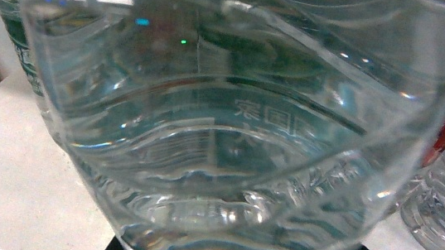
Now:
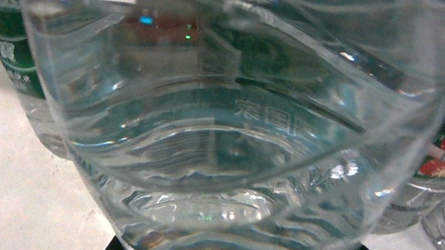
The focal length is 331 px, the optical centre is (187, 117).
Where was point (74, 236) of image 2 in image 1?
[84, 225]
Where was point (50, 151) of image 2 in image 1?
[62, 149]
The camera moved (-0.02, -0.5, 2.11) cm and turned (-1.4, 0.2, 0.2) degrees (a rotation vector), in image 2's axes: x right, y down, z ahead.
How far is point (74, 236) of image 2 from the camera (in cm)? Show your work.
Match in image 1: (84, 225)
Lens distortion: small
Corrected for the turn = (84, 225) rotated by (1.4, -0.2, -0.2) degrees = (84, 217)
Parallax in y = 217 - 236 = -19 px
Pixels from centre = 217 - 117 = 100 px
Depth = (focal length * move down - pixels from centre * move ahead) / parallax = (331 * (-0.5) - 100 * 2.11) / (-19) = (-165.5 - 211) / (-19) = -376.5 / (-19) = 19.8 cm
